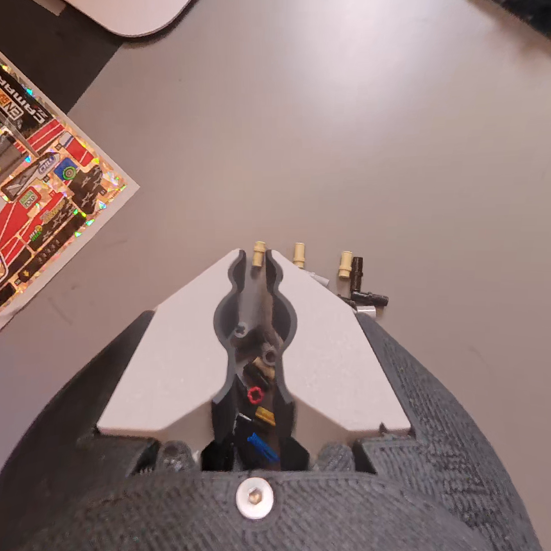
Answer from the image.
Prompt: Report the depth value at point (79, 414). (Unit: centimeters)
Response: Estimated at 6.3 cm.

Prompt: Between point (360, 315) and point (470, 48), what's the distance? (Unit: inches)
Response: roughly 6.3 in

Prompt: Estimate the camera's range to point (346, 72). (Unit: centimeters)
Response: 16.9 cm.

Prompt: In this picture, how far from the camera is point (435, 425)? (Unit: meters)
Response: 0.067 m.

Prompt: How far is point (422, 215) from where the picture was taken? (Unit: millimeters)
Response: Depth: 155 mm.

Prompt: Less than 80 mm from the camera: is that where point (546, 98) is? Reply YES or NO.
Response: NO.

